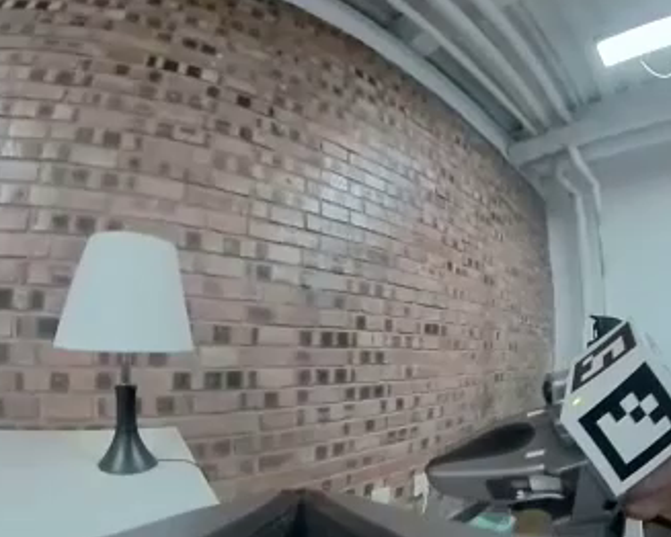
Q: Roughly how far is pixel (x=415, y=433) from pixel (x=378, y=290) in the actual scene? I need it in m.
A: The segment joining pixel (x=415, y=433) and pixel (x=378, y=290) has a length of 0.62 m.
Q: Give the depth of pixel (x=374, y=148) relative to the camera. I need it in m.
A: The camera is separated from pixel (x=374, y=148) by 1.30 m.
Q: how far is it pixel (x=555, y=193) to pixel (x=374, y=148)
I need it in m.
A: Taking depth into account, pixel (x=555, y=193) and pixel (x=374, y=148) are 2.61 m apart.
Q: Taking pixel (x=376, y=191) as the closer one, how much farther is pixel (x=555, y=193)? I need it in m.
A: The front-to-back separation from pixel (x=376, y=191) back to pixel (x=555, y=193) is 1.65 m.
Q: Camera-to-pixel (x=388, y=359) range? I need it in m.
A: From the look of it, pixel (x=388, y=359) is 1.12 m from the camera.
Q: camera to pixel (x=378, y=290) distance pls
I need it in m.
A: The range from the camera to pixel (x=378, y=290) is 1.15 m.
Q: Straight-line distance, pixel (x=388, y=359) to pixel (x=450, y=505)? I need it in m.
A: From pixel (x=388, y=359) to pixel (x=450, y=505) it is 0.93 m.
